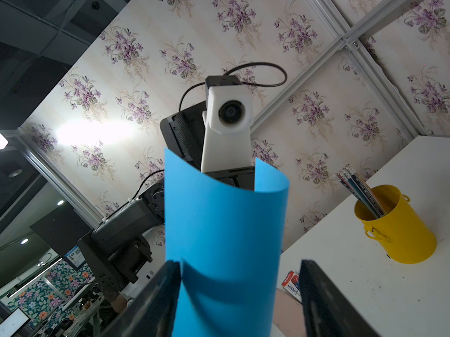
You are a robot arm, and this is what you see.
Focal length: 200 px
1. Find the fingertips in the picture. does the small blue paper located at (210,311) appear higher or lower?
In the picture, the small blue paper located at (210,311) appears lower than the fingertips.
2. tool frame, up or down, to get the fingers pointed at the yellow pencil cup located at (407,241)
Go down.
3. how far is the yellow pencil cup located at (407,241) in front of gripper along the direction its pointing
That'd be 8.4 inches.
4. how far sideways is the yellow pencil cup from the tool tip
About 12.6 inches right, I think.
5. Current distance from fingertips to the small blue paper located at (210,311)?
About 0.7 inches.
